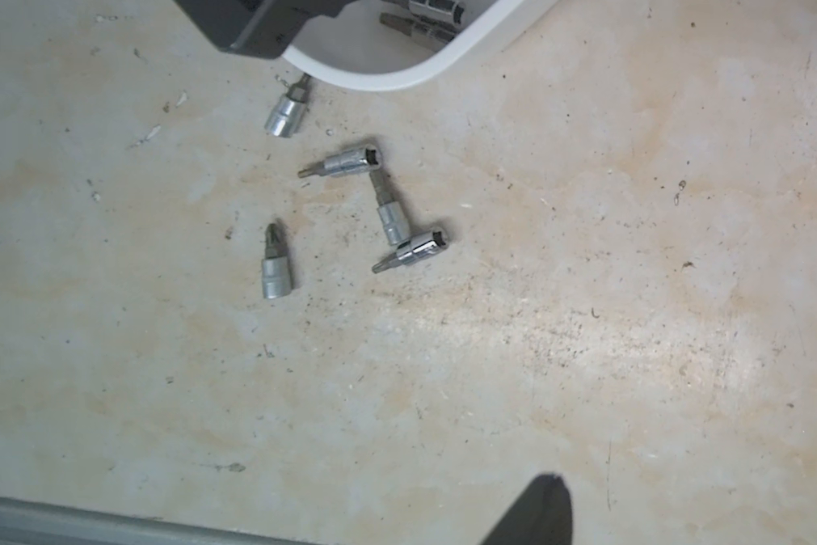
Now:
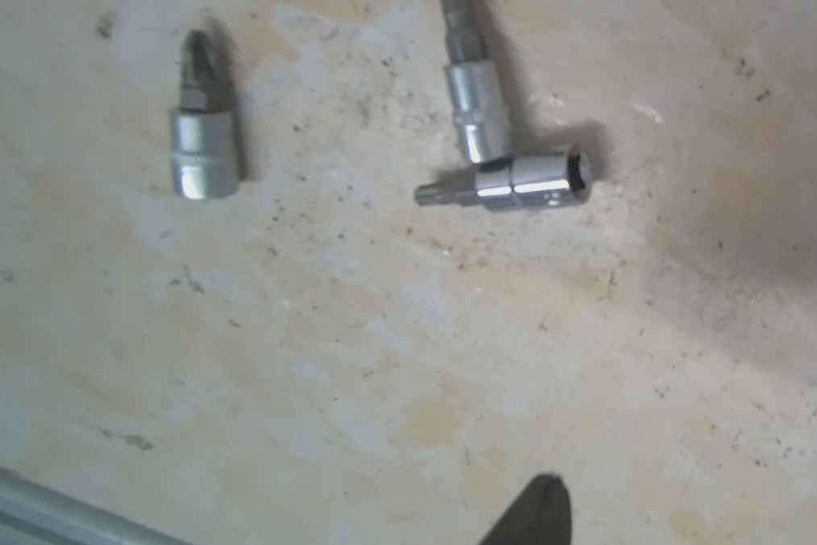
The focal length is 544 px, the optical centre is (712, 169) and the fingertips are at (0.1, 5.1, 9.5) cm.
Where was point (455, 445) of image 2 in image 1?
[411, 408]
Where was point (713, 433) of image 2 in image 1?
[537, 355]
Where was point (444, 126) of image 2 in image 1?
[381, 236]
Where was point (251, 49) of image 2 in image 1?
[294, 226]
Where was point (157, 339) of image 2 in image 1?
[249, 393]
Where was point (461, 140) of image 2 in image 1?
[388, 238]
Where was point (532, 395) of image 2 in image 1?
[445, 363]
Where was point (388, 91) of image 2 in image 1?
[355, 228]
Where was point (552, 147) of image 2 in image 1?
[427, 229]
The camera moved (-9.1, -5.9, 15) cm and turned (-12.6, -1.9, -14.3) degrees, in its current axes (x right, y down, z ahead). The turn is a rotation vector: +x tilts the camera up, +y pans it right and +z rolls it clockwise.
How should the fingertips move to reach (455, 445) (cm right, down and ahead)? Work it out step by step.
Same point in image 1: (411, 408)
Lens distortion: small
With the camera's turn undone = (411, 408) rotated by (12.6, 1.9, 14.3) degrees = (417, 202)
Parallax in y = 202 − 445 = -243 px
Pixels from centre = 202 − 169 = 33 px
Depth = (focal length × move down − pixels from centre × move ahead) ÷ parallax = (544 × (-5.9) − 33 × 15) ÷ (-243) = (-3209.6 − 495) ÷ (-243) = -3704.6 ÷ (-243) = 15.2 cm
Right of the camera ≈ -7.2 cm
Down from the camera ≈ 7.1 cm
Offset = (right, down, depth) − fingertips = (-7.2, 7.1, 15.2) − (0.1, 5.1, 9.5) = (-7.3, 2.0, 5.7) cm
Between the fingers? no
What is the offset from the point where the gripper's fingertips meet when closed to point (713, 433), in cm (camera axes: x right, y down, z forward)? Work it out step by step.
Same point in image 1: (537, 355)
Lens distortion: small
With the camera's turn undone = (537, 355) rotated by (12.6, 1.9, 14.3) degrees = (539, 185)
Parallax in y = 185 − 433 = -248 px
Pixels from centre = 185 − 169 = 16 px
Depth = (focal length × move down − pixels from centre × move ahead) ÷ parallax = (544 × (-5.9) − 16 × 15) ÷ (-248) = (-3209.6 − 240) ÷ (-248) = -3449.6 ÷ (-248) = 13.9 cm
Right of the camera ≈ 0.0 cm
Down from the camera ≈ 6.3 cm
Offset = (right, down, depth) − fingertips = (0.0, 6.3, 13.9) − (0.1, 5.1, 9.5) = (-0.1, 1.2, 4.4) cm
Between the fingers? no
